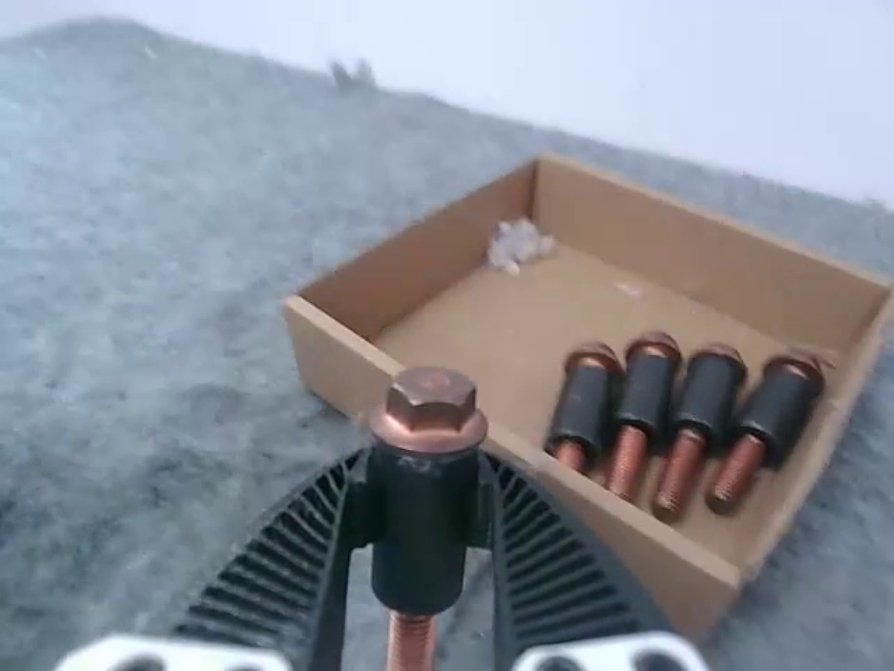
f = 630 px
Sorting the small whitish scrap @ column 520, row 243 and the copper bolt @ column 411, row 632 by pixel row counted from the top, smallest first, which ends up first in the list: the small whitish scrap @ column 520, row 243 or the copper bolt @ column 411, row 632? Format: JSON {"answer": "the small whitish scrap"}
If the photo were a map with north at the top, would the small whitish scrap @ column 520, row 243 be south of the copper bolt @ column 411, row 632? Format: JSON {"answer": "no"}
